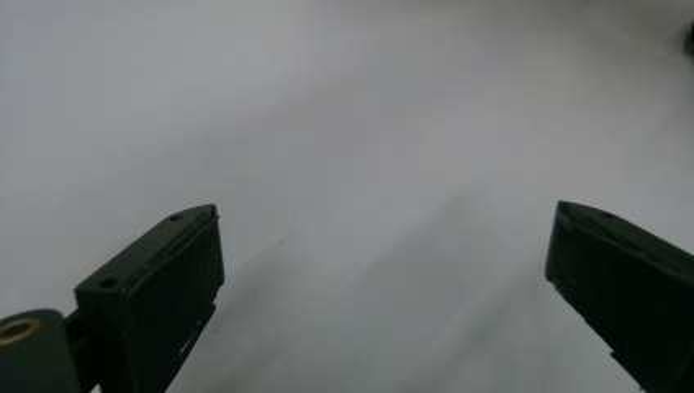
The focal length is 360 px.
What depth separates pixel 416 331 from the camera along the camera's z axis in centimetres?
11.1

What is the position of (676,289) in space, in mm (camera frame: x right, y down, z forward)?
(56, 16, 60)

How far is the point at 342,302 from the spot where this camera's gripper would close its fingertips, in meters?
0.029

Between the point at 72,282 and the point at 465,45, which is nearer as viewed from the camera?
the point at 72,282

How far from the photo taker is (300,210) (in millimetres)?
128

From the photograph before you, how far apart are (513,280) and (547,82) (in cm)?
10.3

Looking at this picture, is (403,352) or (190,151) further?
(190,151)

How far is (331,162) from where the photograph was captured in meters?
0.139

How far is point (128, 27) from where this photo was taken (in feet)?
0.552

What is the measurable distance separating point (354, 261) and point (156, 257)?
0.069 m

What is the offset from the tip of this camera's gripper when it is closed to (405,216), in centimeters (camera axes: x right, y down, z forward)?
(1.1, 0.0, 1.6)

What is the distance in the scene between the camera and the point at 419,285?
11.8 cm

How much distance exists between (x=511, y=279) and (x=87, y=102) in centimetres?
17.9

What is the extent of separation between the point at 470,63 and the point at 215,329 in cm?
15.8

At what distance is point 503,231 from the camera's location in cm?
12.9

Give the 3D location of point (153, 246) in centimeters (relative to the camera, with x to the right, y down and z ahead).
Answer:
(-3.6, 0.9, 6.6)

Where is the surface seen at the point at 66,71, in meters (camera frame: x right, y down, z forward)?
(-0.122, -0.054, 0.153)

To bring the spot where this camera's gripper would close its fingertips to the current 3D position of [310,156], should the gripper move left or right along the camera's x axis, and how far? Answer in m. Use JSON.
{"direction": "left", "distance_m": 0.024}

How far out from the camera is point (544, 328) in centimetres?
11.4

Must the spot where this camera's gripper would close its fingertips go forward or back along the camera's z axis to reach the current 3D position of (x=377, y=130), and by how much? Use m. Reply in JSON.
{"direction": "forward", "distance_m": 0.034}

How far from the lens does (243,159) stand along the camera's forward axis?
0.137 m

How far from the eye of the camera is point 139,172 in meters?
0.132

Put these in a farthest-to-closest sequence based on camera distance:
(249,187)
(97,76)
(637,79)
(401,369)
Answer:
(637,79) > (97,76) > (249,187) > (401,369)

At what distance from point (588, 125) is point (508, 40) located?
0.060 m

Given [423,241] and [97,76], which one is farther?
[97,76]

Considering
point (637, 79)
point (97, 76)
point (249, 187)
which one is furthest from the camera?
point (637, 79)

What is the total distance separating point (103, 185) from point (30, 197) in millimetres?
24
